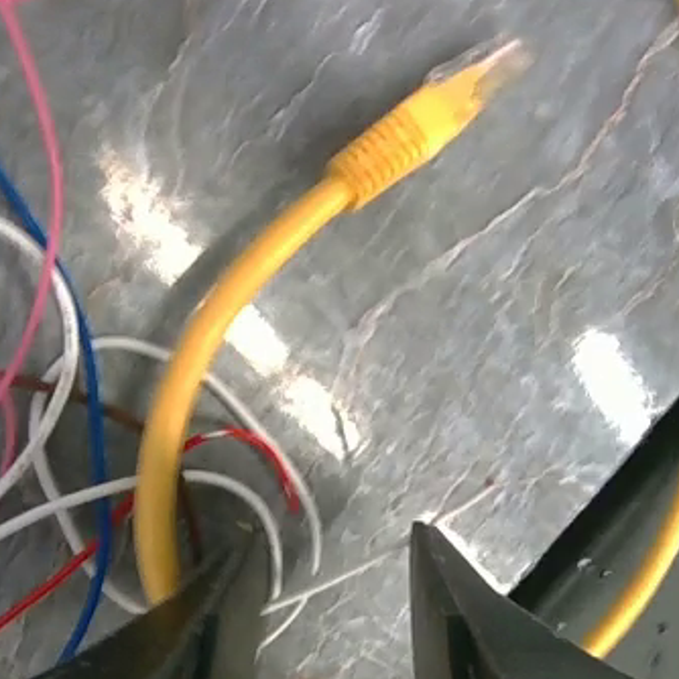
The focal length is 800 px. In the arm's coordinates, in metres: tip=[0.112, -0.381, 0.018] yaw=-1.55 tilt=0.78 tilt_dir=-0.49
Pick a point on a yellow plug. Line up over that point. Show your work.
Yellow plug: pixel (419, 129)
Where the gripper would land: (312, 532)
Error right in the image ≈ 0.013 m
Error up in the image ≈ 0.074 m
Image right, in the arm's axes = (cos(yaw), sin(yaw)) = (cos(-1.55), sin(-1.55)) = (0.021, -1.000)
Image up, in the arm's axes = (-sin(yaw), cos(yaw)) = (1.000, 0.021)
Move = error right * image right + error up * image up = 0.013 * (0.021, -1.000) + 0.074 * (1.000, 0.021) = (0.074, -0.011) m
Target = tip + move = (0.112, -0.381) + (0.074, -0.011) = (0.186, -0.392) m
Distance to move = sqrt(0.074^2 + (-0.011)^2) = 0.075 m
Lined up before moving (within 0.02 m)? 0.075 >= 0.02, so no
